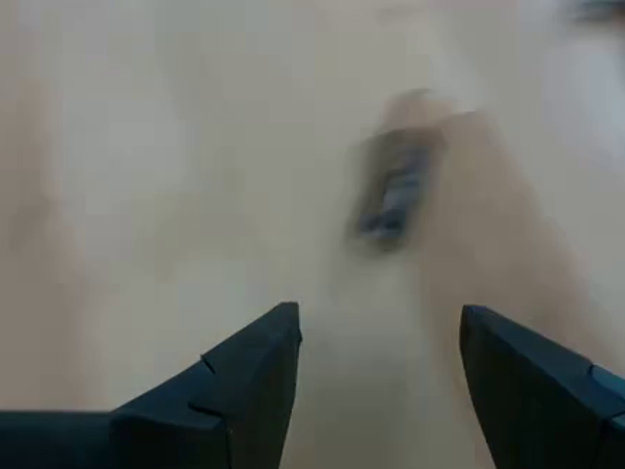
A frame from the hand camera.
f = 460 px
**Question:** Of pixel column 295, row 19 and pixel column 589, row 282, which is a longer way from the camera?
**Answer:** pixel column 295, row 19

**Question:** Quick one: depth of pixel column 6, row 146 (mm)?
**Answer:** 149

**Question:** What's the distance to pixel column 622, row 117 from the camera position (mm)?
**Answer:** 157

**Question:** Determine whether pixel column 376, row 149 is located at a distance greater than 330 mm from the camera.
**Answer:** No

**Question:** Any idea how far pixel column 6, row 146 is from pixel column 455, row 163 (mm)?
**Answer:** 141

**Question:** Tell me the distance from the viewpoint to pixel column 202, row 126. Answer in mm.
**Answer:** 153

